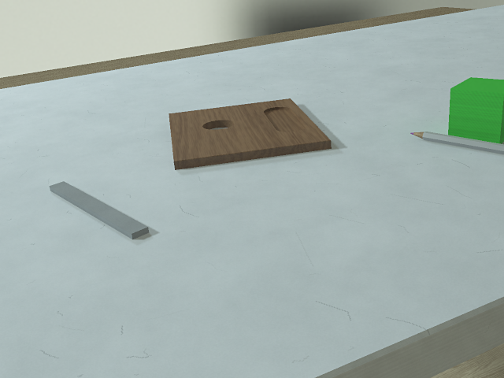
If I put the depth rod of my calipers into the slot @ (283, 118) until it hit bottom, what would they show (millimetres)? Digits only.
3
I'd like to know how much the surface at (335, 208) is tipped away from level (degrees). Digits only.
0
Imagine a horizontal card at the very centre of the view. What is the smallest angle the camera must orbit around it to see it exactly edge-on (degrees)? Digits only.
23
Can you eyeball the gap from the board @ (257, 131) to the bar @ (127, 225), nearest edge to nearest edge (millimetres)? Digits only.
79
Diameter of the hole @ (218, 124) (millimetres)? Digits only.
33
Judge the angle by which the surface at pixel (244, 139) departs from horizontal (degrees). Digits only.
0
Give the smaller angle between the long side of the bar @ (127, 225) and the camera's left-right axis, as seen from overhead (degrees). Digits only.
48
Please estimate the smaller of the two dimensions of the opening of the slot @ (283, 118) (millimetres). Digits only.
30
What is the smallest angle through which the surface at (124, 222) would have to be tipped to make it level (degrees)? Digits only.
0
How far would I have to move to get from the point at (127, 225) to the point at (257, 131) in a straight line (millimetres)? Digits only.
200
